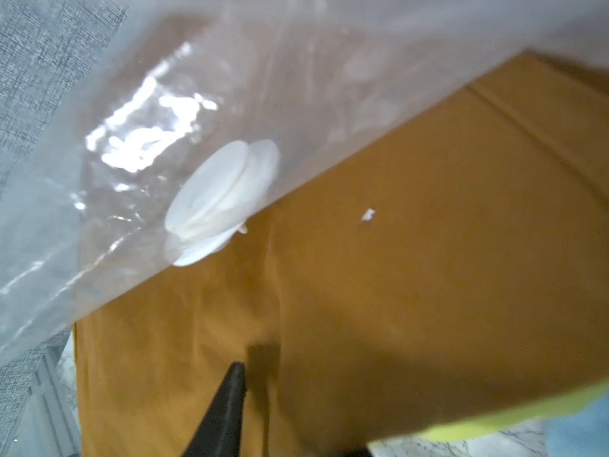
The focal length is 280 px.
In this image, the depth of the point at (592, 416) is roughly 153 mm.
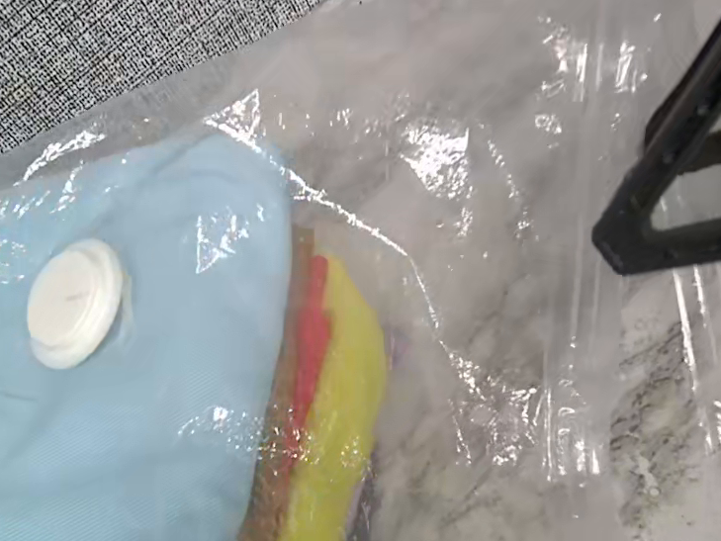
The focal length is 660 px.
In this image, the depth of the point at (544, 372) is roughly 345 mm.
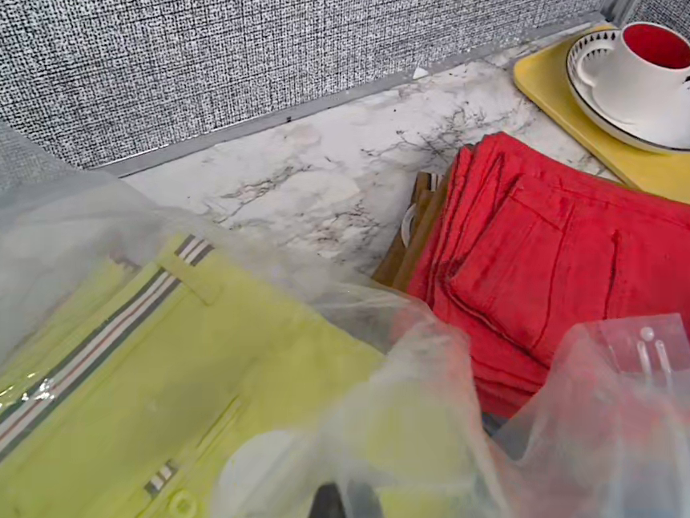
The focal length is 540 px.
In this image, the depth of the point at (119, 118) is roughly 524 mm.
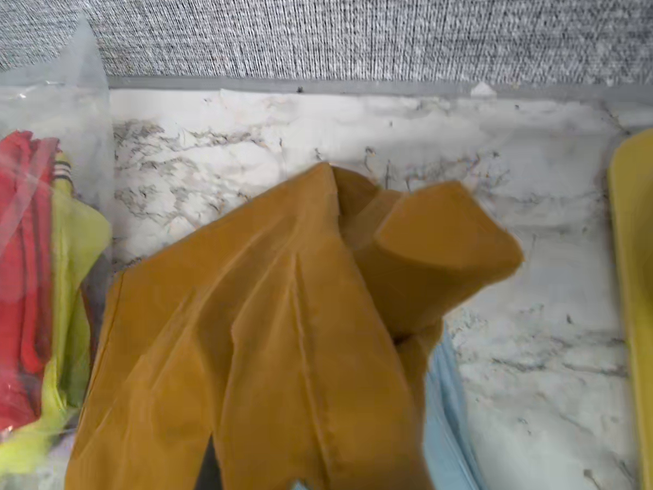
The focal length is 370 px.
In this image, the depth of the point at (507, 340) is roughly 306 mm.
